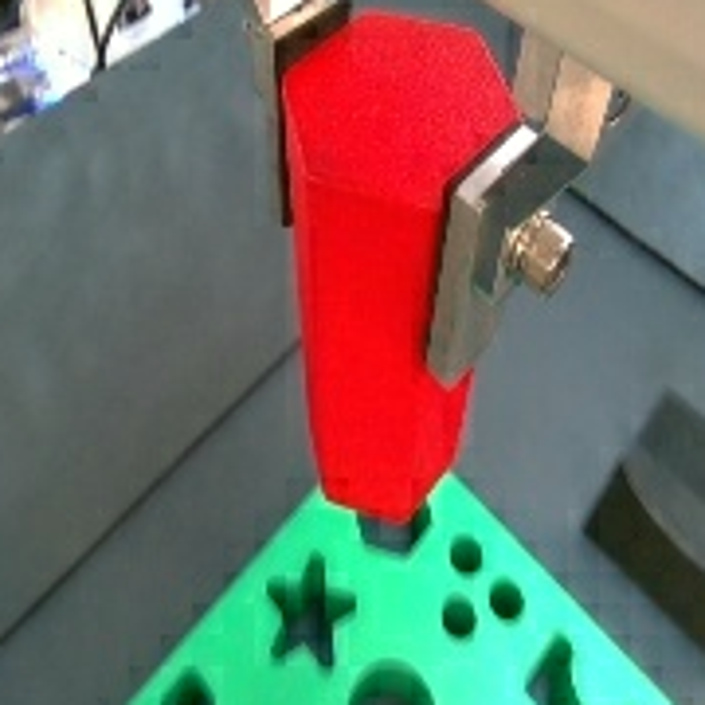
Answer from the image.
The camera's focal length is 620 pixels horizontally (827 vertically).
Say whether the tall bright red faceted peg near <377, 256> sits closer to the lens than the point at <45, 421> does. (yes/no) Yes
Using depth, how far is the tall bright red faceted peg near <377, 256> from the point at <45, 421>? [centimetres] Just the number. 36.2
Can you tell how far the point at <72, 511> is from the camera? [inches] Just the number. 16.5
